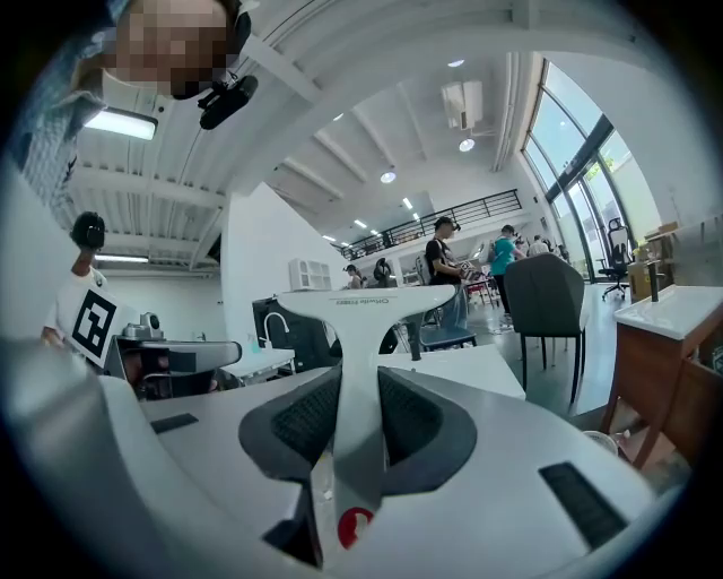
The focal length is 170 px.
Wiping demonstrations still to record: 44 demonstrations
Of the spot @ x=347, y=373 and pixel x=484, y=210, which one is farther from the camera?
=> Pixel x=484, y=210.
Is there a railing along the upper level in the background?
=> yes, there is
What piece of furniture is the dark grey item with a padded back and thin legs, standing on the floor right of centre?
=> chair
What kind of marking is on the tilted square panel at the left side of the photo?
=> a blocky black-and-white code pattern
I want the one farther from the camera, pixel x=384, y=249 or pixel x=454, y=215.
=> Pixel x=384, y=249.
What's the z-distance of pixel x=392, y=253 from the camera (cm)?
=> 625 cm.
If I'm looking through this camera, how far away is pixel x=287, y=214 (cm)?
=> 348 cm.
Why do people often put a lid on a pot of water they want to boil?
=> A lid traps heat, so the water comes to the boil faster.
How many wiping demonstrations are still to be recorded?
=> There are 44 demonstrations still to be recorded.
